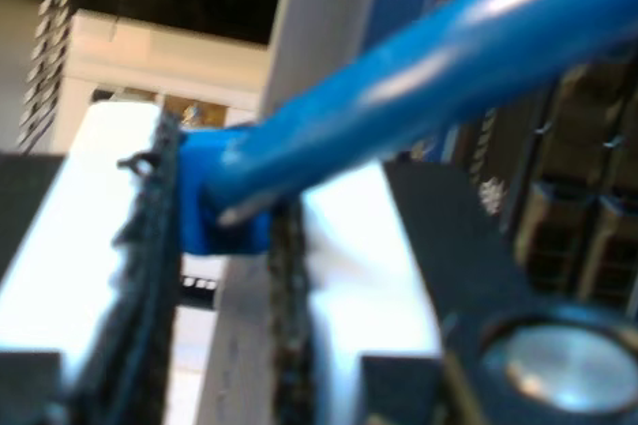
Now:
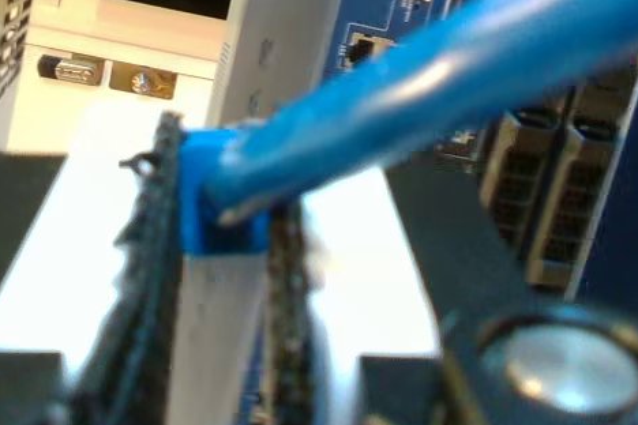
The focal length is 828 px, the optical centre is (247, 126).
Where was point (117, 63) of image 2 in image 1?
[169, 96]
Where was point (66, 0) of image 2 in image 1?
[119, 34]
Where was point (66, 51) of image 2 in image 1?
[117, 85]
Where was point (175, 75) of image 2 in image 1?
[226, 107]
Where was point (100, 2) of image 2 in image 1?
[153, 34]
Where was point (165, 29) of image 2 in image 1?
[217, 58]
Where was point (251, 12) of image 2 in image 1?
[279, 61]
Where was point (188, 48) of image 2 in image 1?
[240, 77]
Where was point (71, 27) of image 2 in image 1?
[125, 56]
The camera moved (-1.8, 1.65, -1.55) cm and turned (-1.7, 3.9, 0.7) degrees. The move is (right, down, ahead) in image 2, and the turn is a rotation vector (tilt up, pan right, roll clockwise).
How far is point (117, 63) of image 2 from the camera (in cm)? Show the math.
Same point in image 1: (169, 96)
Lens distortion: small
Without the rotation = (169, 96) rotated by (1.7, -3.9, -0.7) degrees = (111, 72)
Disparity in y = 72 - 63 = 9 px, too small to triangulate
Depth by eye ≈ 255.4 cm
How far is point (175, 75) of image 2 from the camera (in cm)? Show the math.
Same point in image 1: (226, 107)
Lens distortion: small
Without the rotation = (226, 107) rotated by (1.7, -3.9, -0.7) degrees = (169, 83)
Disparity in y = 83 - 75 = 8 px, too small to triangulate
Depth by eye ≈ 259.4 cm
